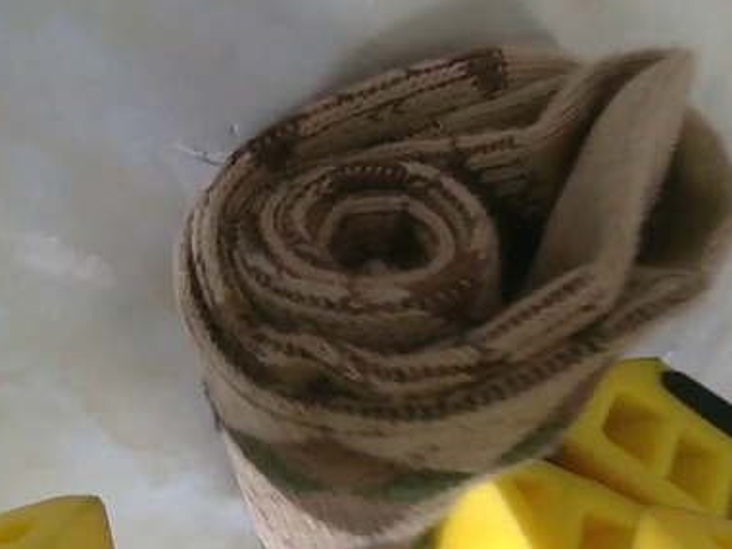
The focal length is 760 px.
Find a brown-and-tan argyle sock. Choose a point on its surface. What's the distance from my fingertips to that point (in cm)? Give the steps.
Where the fingertips would meet: at (372, 541), depth ≈ 9.4 cm
Brown-and-tan argyle sock: at (417, 319), depth ≈ 8.2 cm
Ahead = object depth − fingertip depth = 8.2 − 9.4 = -1.2 cm
Right of the fingertips ≈ 0.5 cm
Down from the fingertips ≈ -2.8 cm
Distance = √(ahead² + right² + down²) = √((-1.2)² + 0.5² + (-2.8)²) = 3.1 cm
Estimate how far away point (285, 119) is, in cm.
10.4
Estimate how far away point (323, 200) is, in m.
0.093
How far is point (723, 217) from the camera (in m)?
0.089
